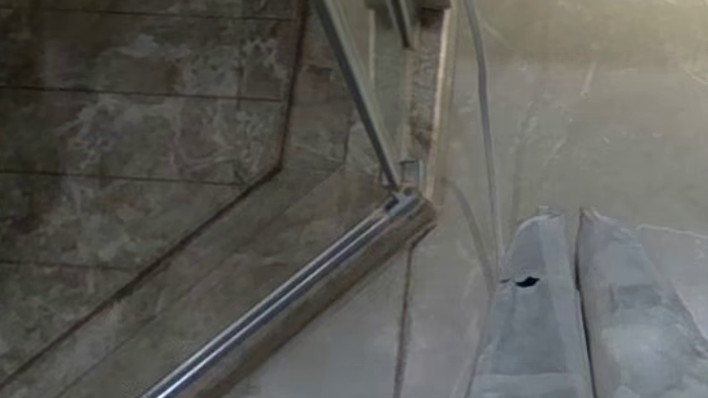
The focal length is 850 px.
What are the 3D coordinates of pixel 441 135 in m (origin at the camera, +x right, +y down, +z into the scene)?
(0.067, -0.048, 0.650)

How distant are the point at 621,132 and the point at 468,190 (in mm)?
130

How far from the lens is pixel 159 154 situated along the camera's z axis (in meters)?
0.68

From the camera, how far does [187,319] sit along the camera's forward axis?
0.62 m

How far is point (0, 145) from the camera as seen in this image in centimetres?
70.0

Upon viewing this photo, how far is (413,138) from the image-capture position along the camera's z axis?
2.102 feet

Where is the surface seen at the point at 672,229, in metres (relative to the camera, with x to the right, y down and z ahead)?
(0.241, 0.022, 0.613)

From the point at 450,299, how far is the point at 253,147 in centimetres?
19.1

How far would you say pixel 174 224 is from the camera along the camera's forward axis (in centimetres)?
65.8

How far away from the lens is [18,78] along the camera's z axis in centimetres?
72.0

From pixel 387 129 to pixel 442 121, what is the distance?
61mm

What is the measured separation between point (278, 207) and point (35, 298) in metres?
0.18

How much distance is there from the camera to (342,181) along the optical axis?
25.16 inches

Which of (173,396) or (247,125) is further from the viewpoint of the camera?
(247,125)

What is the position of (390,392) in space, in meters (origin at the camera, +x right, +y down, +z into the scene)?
(0.026, 0.140, 0.607)

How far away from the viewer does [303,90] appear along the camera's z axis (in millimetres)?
690

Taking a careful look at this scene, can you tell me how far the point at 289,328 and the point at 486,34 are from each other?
28.4 centimetres

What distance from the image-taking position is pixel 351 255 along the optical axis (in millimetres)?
615

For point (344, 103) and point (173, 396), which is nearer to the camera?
point (173, 396)

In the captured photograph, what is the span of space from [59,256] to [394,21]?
0.30 meters
